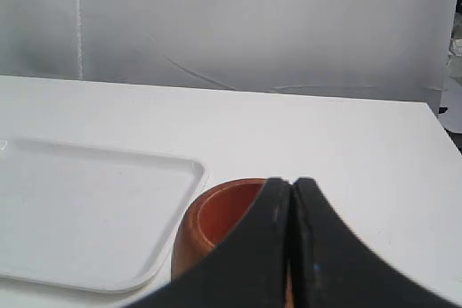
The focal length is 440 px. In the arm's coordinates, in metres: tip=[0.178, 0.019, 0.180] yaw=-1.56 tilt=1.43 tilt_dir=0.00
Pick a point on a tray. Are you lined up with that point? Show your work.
Tray: pixel (84, 216)
Spot straight below the gripper: below the image
Error right in the image ≈ -0.174 m
Error up in the image ≈ 0.234 m
Image right, in the arm's axes = (cos(yaw), sin(yaw)) = (cos(-1.56), sin(-1.56)) = (0.011, -1.000)
Image up, in the arm's axes = (-sin(yaw), cos(yaw)) = (1.000, 0.011)
Move = error right * image right + error up * image up = -0.174 * (0.011, -1.000) + 0.234 * (1.000, 0.011) = (0.232, 0.177) m
Target = tip + move = (0.178, 0.019) + (0.232, 0.177) = (0.410, 0.196) m
Length of the move = sqrt(0.232^2 + 0.177^2) = 0.292 m
Lined up (within 0.02 m)? 0.292 >= 0.02, so no
